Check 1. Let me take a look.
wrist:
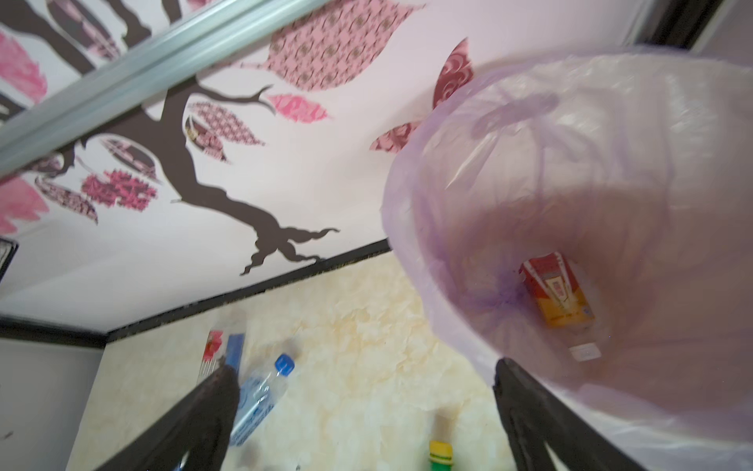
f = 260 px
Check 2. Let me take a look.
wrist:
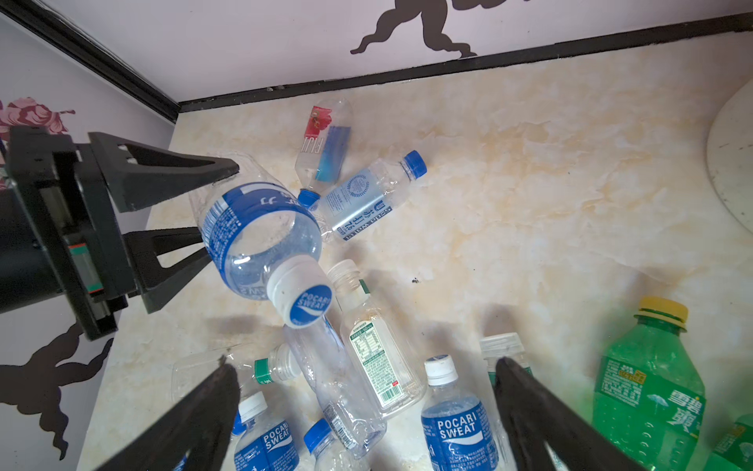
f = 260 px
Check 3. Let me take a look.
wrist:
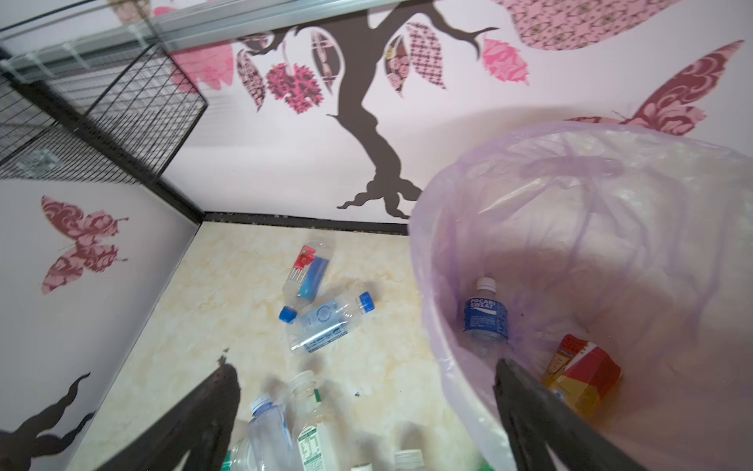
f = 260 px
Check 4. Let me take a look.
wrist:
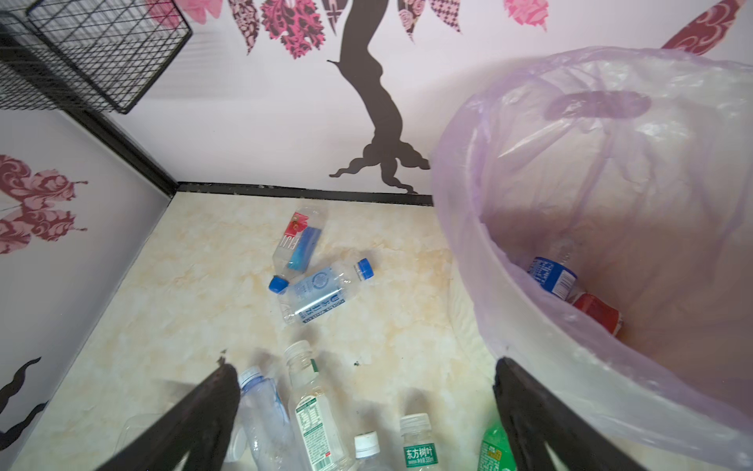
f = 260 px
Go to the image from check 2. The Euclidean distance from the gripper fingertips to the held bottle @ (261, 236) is 0.089 meters.
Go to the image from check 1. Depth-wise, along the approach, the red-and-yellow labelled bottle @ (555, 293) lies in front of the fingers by 0.221 meters.
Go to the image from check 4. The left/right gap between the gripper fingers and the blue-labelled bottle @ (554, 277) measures 0.262 meters right.
